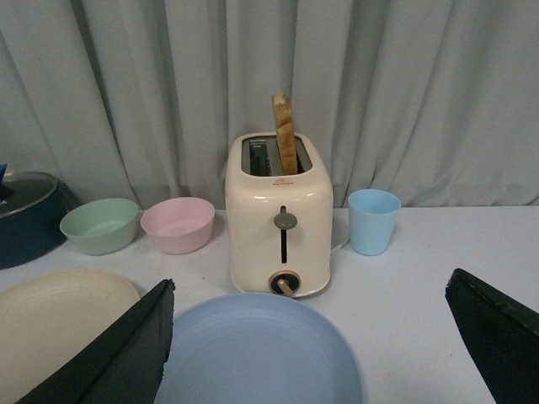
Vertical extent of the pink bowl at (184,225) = 4.3 centimeters
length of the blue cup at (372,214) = 10.2 centimeters
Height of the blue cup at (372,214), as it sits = 8.0 centimeters
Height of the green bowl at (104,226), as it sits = 4.3 centimeters
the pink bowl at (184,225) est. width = 11.4 centimeters
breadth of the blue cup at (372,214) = 6.6 centimeters
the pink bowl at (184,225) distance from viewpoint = 59.0 centimeters
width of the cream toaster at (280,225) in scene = 12.2 centimeters
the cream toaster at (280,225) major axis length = 18.4 centimeters
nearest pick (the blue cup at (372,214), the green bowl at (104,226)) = the blue cup
